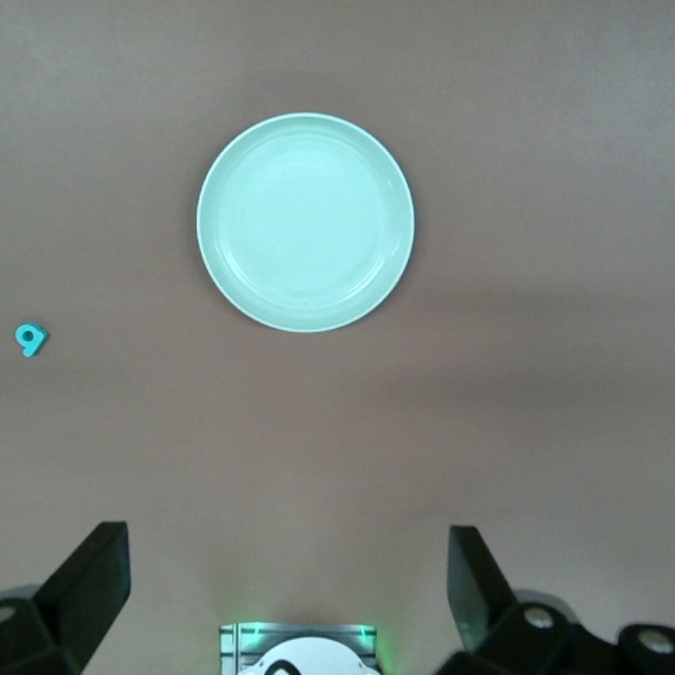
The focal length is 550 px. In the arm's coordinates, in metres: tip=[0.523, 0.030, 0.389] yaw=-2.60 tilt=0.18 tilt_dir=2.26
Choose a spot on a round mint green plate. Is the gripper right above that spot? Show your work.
Round mint green plate: pixel (305, 207)
Where the gripper would land: (303, 286)
Error right in the picture ≈ 0.004 m
Error up in the picture ≈ 0.075 m
Picture right, in the arm's axes = (cos(yaw), sin(yaw)) = (cos(-2.60), sin(-2.60)) = (-0.857, -0.516)
Picture up, in the arm's axes = (-sin(yaw), cos(yaw)) = (0.516, -0.857)
Move = error right × picture right + error up × picture up = 0.004 × (-0.857, -0.516) + 0.075 × (0.516, -0.857) = (0.035, -0.066) m
Target = tip + move = (0.523, 0.030) + (0.035, -0.066) = (0.558, -0.036) m
Length of the move = √(0.035² + (-0.066)²) = 0.075 m
Lined up (within 0.02 m)? 0.075 ≥ 0.02, so no
